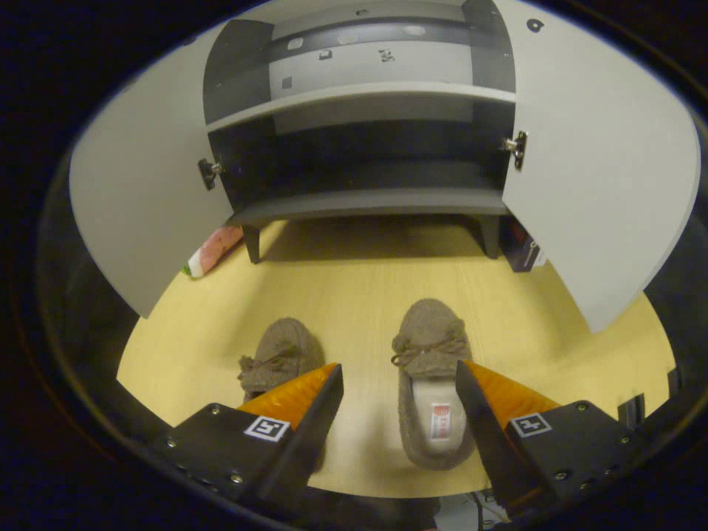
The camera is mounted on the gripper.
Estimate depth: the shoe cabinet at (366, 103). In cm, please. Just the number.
43.6

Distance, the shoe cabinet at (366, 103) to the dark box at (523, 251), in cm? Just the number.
49.6

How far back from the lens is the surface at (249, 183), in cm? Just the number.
41.7

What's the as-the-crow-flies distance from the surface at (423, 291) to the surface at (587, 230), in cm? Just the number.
24.7

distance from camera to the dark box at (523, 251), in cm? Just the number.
30.6

